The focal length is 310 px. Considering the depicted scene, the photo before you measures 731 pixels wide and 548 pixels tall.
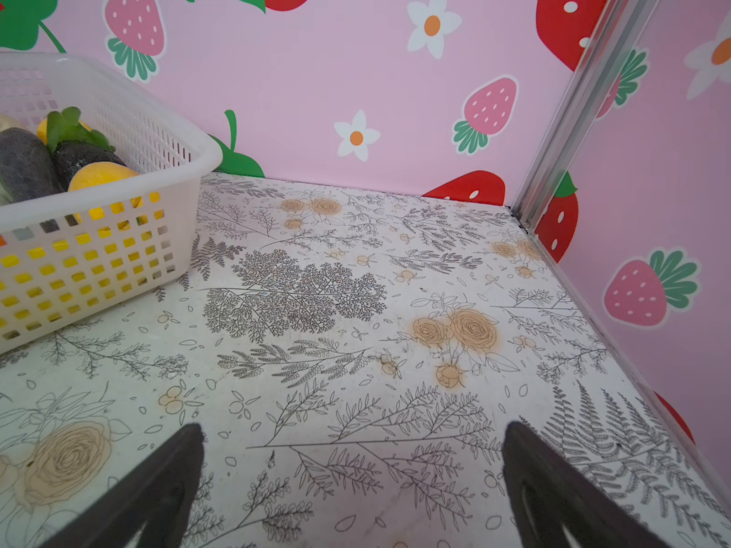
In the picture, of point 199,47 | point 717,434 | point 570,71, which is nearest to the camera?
point 717,434

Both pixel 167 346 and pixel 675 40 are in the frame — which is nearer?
pixel 167 346

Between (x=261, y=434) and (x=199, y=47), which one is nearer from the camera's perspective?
(x=261, y=434)

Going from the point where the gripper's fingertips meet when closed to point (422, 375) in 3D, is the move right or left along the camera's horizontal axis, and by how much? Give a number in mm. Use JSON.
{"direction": "right", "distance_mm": 47}

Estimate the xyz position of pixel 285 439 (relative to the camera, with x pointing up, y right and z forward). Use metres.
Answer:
(-0.092, -0.048, 0.184)

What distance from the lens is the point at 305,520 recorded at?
0.158 m

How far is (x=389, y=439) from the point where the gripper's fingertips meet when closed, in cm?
11.2

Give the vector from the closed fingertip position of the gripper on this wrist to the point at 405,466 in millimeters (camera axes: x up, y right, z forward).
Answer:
(-58, 28, 90)

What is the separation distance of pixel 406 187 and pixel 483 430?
34.6 cm

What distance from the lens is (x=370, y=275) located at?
0.302 m

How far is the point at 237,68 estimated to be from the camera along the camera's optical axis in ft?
1.229

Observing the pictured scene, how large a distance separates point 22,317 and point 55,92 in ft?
1.047

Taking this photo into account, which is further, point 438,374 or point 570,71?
point 570,71

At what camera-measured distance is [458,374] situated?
0.775 ft

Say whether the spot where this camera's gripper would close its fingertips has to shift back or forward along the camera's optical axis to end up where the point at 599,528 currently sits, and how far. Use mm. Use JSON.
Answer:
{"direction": "back", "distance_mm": 33}

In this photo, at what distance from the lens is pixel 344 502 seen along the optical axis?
0.547 ft

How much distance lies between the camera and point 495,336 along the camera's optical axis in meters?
0.270

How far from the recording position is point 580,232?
406 mm

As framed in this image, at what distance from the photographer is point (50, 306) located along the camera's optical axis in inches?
7.39

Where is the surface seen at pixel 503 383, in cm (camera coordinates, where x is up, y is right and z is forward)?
(-7.7, 10.4, 23.7)

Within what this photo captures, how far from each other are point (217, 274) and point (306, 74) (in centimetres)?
26.8

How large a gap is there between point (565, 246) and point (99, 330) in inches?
20.41

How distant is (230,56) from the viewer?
0.367 m

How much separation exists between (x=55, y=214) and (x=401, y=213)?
32.6cm

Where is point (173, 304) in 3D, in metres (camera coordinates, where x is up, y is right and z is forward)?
(-0.023, -0.153, 0.240)

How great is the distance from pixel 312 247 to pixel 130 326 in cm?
16.6

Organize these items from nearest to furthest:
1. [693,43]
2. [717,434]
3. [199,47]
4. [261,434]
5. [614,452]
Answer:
[261,434] → [614,452] → [717,434] → [693,43] → [199,47]
